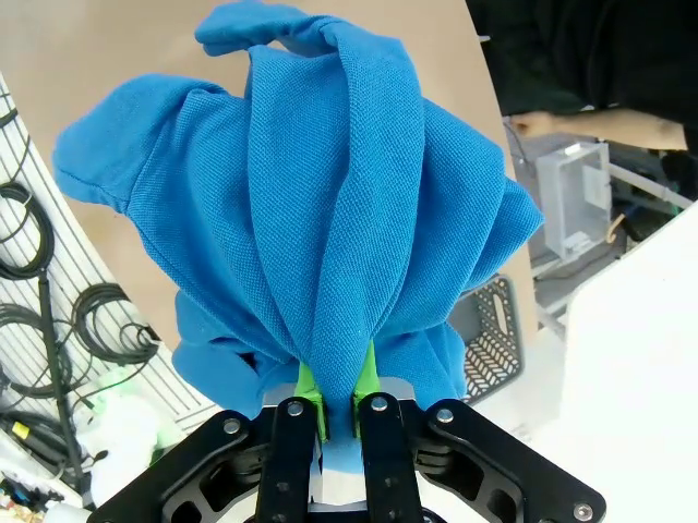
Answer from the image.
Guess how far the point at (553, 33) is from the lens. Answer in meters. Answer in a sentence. In camera coordinates, the point at (553, 33) has a depth of 0.454 meters.
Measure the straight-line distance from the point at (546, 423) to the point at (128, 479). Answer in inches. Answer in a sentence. A string stretched from the point at (546, 423) to the point at (128, 479) would measure 65.7 inches.
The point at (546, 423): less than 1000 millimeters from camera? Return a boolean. false
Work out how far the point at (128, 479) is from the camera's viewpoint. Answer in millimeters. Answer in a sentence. From the lens, the point at (128, 479) is about 557 millimeters away.
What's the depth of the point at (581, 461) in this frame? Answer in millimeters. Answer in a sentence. The z-distance from the camera to the point at (581, 461) is 1347 millimeters.
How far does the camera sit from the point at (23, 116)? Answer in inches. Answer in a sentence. The camera is separated from the point at (23, 116) by 13.5 inches.
